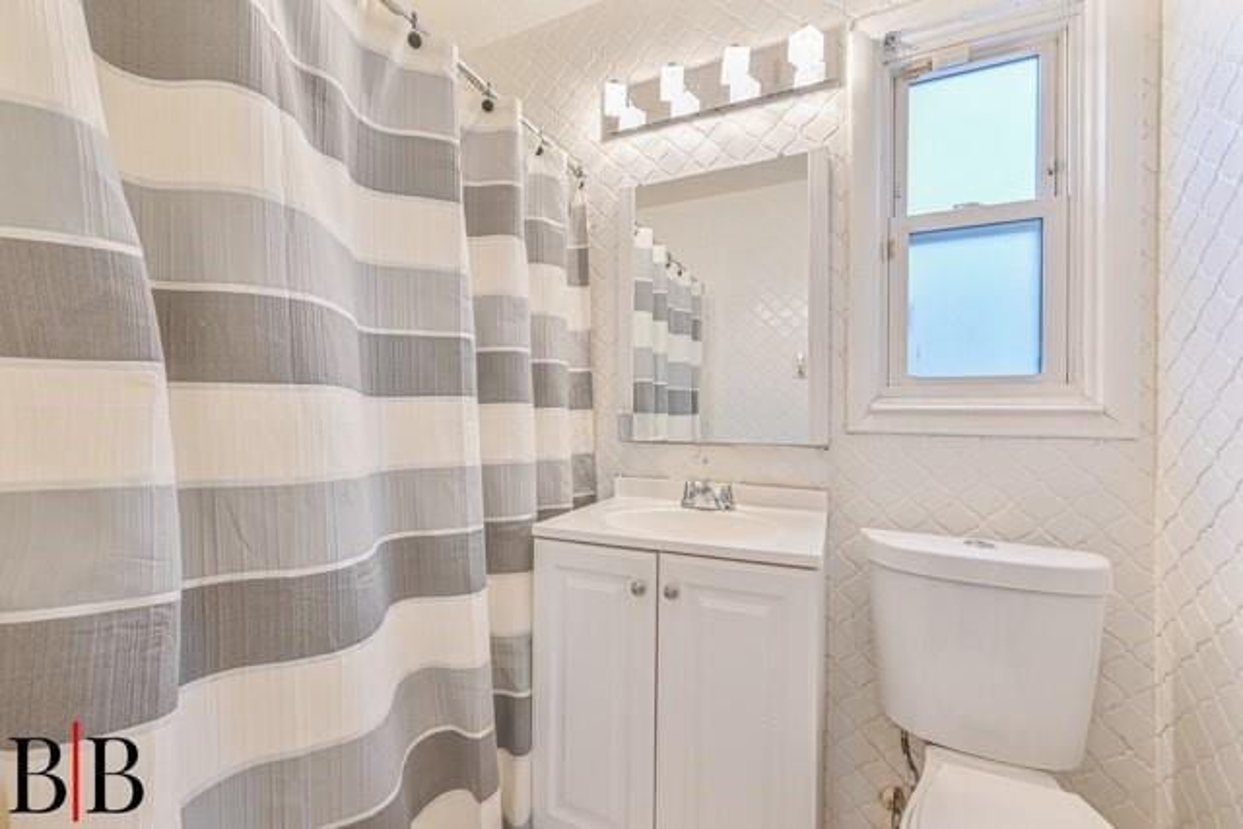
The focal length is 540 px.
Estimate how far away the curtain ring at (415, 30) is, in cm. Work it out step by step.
Edge pixels: (415, 11), (415, 49)
True size ≈ 7.7 cm
Size in pixels = 49 - 11 = 38 px
Depth = focal length * true size / size in pixels = 540 * 7.7 / 38 = 109.4 cm
